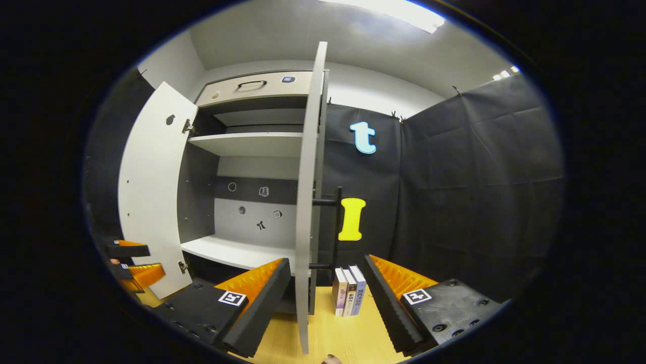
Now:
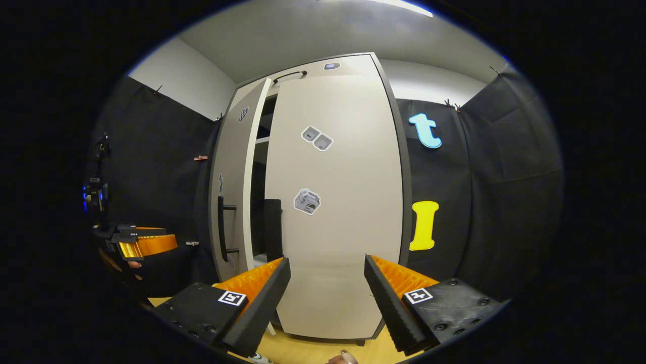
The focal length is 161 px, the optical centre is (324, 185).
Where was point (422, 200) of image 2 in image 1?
[350, 197]
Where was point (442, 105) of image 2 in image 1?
[387, 116]
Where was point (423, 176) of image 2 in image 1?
[352, 177]
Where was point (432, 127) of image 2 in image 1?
[370, 135]
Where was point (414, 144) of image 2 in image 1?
[349, 148]
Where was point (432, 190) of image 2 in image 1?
[360, 189]
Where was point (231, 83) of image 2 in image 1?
[201, 72]
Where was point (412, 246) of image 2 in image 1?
[340, 237]
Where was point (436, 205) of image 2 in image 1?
[363, 202]
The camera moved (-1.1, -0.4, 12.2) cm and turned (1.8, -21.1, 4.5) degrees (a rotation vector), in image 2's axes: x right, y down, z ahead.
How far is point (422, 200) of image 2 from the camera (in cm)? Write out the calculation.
Match in image 1: (350, 197)
Lens distortion: too large to triangulate
Depth by eye ≈ 78.5 cm
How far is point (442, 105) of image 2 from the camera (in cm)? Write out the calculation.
Match in image 1: (387, 116)
Lens distortion: too large to triangulate
Depth by eye ≈ 81.4 cm
